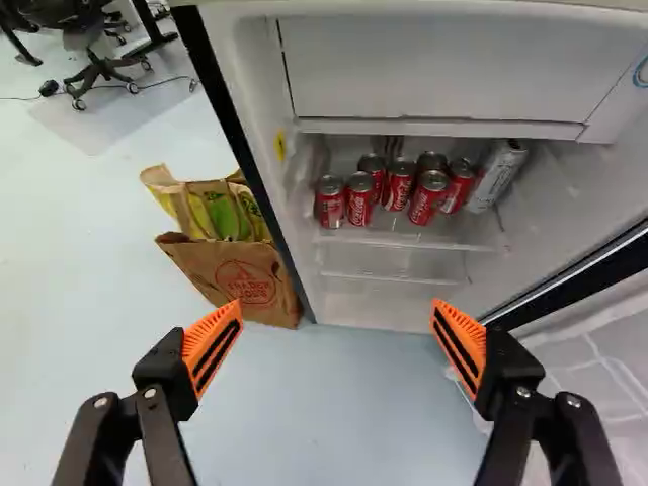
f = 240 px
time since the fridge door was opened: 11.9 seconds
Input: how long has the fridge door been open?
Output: it's been open for 11.9 seconds.
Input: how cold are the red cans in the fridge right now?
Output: i can't tell how cold the cans are just from a photo.
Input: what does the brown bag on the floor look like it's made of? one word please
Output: paper
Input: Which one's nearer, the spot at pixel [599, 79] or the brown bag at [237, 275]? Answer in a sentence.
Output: When the spot at pixel [599, 79] and the brown bag at [237, 275] are compared by distance to the camera, the closer is the spot at pixel [599, 79].
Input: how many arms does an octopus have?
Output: an octopus has eight arms.
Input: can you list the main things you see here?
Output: there's an open fridge with red cans and a silver-white can in it, a brown bag and a yellow and green one on the floor, part of an office chair, and two orange-tipped gripper fingers.
